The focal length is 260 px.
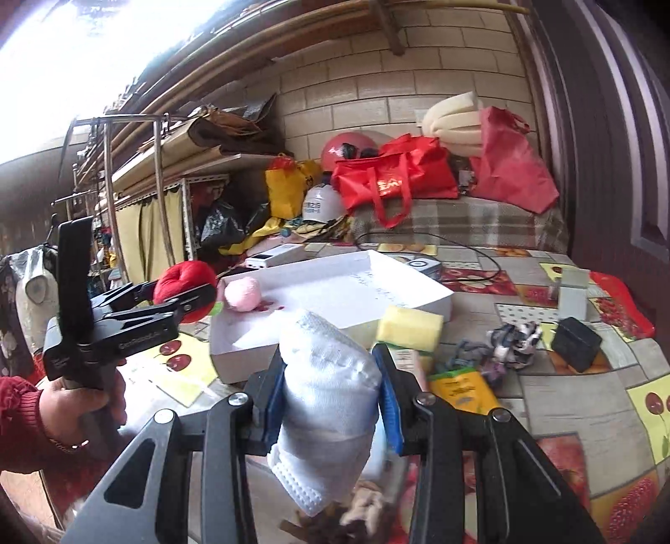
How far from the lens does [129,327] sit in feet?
0.47

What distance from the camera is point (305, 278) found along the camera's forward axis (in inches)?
19.30

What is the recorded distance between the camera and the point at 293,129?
3.708ft

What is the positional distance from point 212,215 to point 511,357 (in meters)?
1.18

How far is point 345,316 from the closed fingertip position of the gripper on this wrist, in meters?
0.23

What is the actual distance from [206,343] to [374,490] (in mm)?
283

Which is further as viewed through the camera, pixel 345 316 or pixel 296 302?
pixel 296 302

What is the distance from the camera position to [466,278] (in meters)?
0.45

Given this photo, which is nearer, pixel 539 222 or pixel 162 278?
pixel 162 278

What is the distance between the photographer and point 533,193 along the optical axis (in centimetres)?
52.7

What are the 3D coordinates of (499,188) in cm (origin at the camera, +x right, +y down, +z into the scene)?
(49.3, -27.9, 60.5)

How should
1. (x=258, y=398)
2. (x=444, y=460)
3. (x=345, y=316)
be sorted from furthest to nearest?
(x=345, y=316), (x=258, y=398), (x=444, y=460)

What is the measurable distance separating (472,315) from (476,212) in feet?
1.57

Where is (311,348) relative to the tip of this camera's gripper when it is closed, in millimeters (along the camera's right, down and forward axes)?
(-9, -12, -32)

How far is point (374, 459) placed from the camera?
0.15 meters

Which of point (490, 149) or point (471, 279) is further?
point (490, 149)

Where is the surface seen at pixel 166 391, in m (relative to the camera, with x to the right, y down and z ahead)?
(-0.185, 0.121, 0.228)

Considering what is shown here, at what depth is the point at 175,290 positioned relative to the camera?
0.20 metres

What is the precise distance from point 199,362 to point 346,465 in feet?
0.84

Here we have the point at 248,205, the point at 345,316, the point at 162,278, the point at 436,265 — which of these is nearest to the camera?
the point at 162,278

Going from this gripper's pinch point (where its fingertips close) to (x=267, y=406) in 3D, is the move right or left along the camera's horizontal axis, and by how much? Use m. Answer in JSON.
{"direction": "left", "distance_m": 0.022}

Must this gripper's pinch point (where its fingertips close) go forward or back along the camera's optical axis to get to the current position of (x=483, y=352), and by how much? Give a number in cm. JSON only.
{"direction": "forward", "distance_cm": 7.9}

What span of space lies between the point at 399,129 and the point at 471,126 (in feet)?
1.29

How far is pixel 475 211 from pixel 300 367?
76.0 centimetres

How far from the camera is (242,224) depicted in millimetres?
1061

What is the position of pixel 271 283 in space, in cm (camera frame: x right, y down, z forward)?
(-11.1, 0.0, 47.2)

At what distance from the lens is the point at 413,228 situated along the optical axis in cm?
77.2
